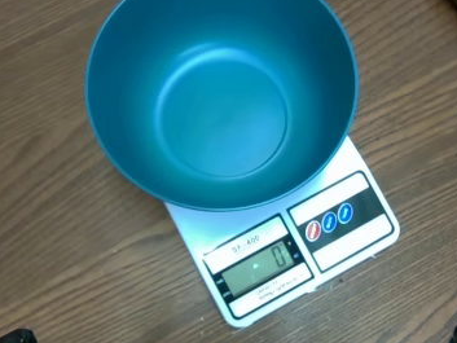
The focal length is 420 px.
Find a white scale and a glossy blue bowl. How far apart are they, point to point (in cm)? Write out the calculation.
White scale: pixel (273, 249), depth: about 31.8 cm
Glossy blue bowl: pixel (222, 79), depth: about 32.9 cm
Difference across the image: about 13.7 cm
Depth difference = 32.9 - 31.8 = 1.1 cm
Distance = sqrt(difference across the image^2 + depth difference^2) = sqrt(13.7^2 + 1.1^2) = 13.7 cm
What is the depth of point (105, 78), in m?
0.274
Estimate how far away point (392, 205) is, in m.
0.344
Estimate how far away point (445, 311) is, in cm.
32.7
